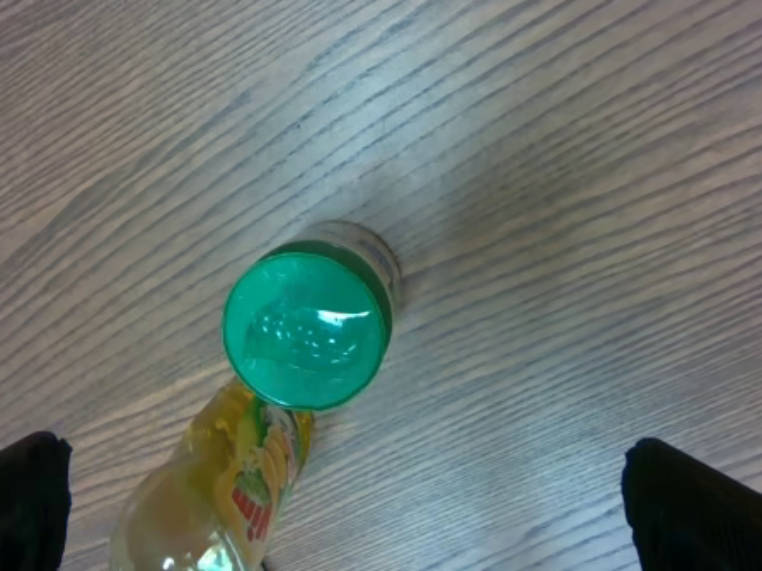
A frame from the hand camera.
### Along the approach vector, what's the offset from the TCP to the green-lidded jar? A rough figure will do.
4 inches

### Hey, is the hand aimed at the green-lidded jar to within about 0.53 inches?
nope

